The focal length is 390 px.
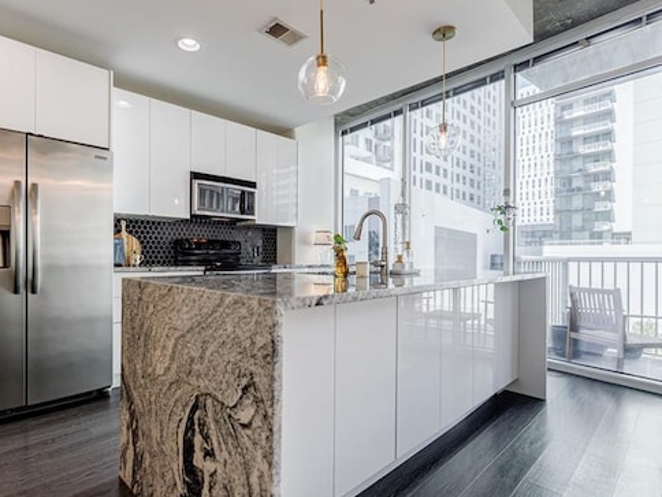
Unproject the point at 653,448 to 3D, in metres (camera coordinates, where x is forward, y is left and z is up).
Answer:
(2.34, -1.77, -1.11)

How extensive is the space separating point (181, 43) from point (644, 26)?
381 centimetres

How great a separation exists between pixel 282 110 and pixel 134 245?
7.26ft

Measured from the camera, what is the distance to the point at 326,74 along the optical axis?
1926 millimetres

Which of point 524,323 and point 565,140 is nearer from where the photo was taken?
point 524,323

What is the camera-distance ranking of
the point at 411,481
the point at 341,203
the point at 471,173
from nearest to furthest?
1. the point at 411,481
2. the point at 471,173
3. the point at 341,203

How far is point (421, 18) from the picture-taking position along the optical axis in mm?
2707

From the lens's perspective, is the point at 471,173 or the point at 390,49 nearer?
the point at 390,49

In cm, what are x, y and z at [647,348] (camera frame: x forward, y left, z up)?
(350, -259, -83)

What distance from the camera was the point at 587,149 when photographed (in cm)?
388

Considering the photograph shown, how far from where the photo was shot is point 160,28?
267cm

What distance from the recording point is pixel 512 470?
6.61ft

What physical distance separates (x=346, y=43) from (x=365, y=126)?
2693 mm

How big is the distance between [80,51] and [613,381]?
17.0 ft

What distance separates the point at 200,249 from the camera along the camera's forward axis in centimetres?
394

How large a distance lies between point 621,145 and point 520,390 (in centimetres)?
233

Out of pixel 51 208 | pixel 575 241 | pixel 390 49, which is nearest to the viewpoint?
pixel 51 208

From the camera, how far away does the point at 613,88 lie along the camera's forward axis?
376 cm

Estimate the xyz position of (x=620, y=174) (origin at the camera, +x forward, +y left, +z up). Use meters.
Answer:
(3.70, -2.49, 0.64)

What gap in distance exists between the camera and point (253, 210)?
173 inches

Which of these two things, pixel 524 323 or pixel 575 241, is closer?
pixel 524 323

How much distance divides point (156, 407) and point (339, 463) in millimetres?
757

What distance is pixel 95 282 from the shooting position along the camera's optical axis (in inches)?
108
